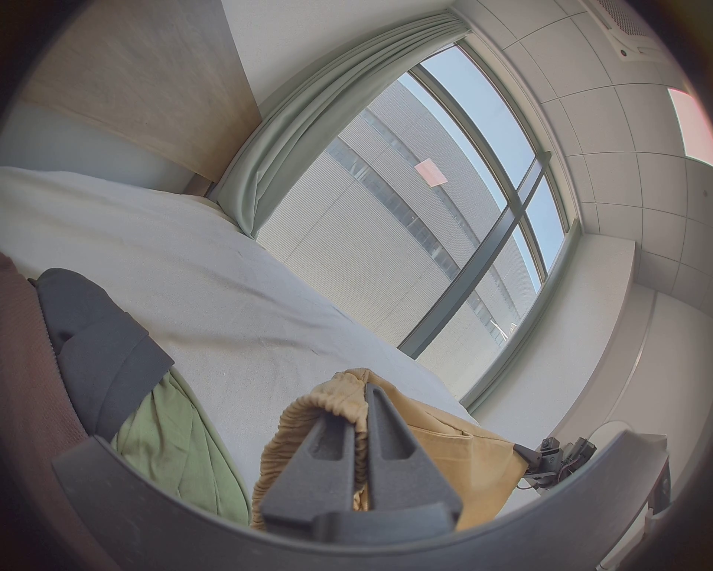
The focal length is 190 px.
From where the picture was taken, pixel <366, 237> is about 114.7 cm away.
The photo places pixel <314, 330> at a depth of 53.2 cm.
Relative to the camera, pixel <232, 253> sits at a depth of 51.5 cm.
